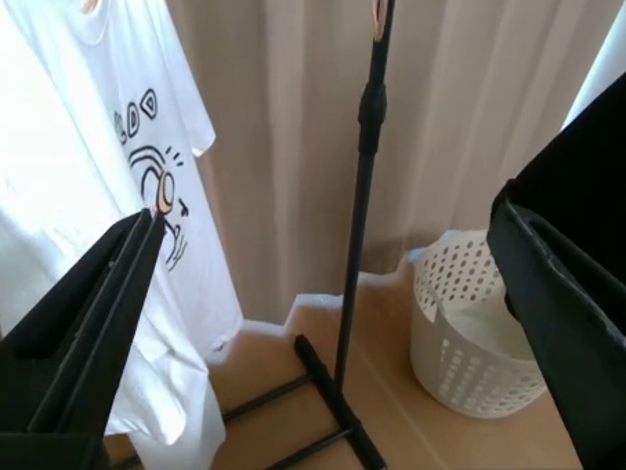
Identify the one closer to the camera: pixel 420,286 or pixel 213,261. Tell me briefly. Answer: I'd say pixel 213,261.
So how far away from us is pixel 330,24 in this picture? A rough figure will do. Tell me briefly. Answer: Estimated at 85 centimetres.
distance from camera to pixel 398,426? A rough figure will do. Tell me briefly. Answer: It's roughly 113 centimetres from the lens.
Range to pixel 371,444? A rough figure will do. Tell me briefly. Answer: About 106 centimetres.
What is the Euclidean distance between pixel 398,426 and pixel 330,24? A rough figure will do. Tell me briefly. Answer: Around 93 centimetres.
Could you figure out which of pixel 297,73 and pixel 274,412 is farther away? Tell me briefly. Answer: Pixel 274,412 is more distant.
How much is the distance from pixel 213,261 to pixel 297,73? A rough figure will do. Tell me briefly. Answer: Roughly 41 centimetres.
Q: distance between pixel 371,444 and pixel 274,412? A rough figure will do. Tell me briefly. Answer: Roughly 25 centimetres.
